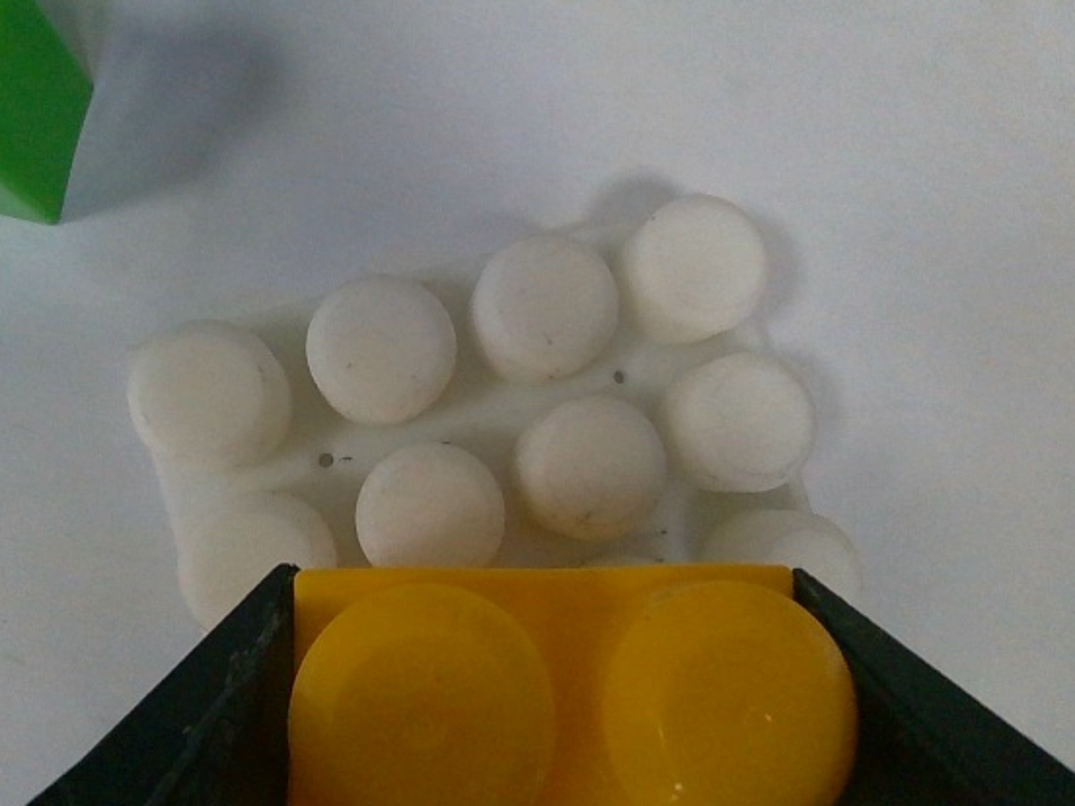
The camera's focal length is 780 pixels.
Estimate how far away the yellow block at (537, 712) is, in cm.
7.8
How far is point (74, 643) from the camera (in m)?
0.15
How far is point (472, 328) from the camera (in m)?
0.15
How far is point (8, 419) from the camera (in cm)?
15.0
